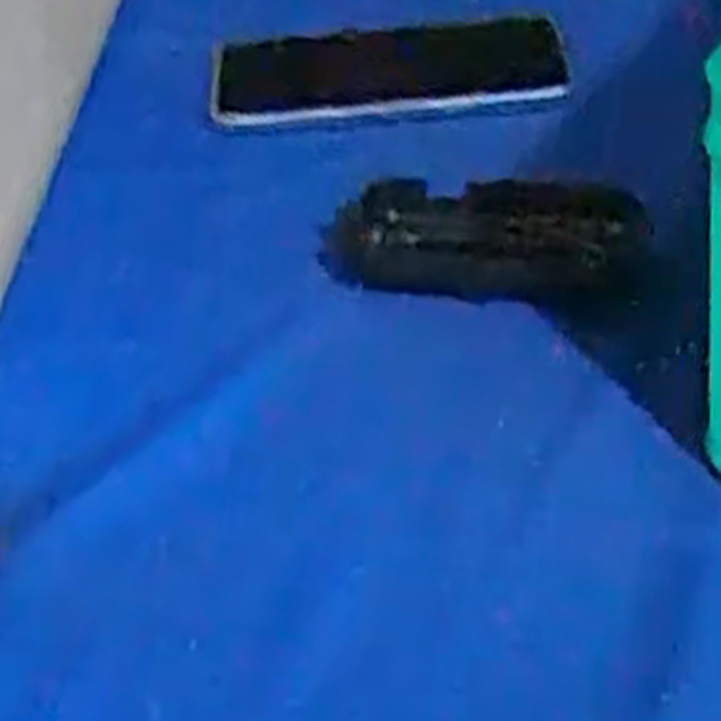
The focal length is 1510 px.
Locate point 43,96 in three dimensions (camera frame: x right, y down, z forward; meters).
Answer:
(-0.248, -0.207, 1.190)

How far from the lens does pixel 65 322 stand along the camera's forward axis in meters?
0.63

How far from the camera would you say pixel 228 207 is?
2.033 ft

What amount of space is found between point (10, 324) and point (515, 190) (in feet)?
0.72

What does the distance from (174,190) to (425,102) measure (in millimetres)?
116

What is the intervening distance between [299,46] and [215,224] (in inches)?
5.94

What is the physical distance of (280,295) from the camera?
588 millimetres

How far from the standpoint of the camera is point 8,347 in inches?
24.97

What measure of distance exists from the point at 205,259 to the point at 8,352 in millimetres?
92

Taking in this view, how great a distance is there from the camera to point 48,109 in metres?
1.19

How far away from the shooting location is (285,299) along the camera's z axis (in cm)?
58.6

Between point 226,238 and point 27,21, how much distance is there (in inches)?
22.41

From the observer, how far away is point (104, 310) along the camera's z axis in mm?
623

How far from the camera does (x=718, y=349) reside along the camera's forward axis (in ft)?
1.49

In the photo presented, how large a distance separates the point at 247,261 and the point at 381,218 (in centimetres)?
5.7

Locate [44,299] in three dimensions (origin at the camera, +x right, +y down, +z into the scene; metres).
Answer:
(-0.130, -0.026, 0.637)

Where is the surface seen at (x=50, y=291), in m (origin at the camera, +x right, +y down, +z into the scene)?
(-0.129, -0.029, 0.640)

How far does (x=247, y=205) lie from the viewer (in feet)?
2.03
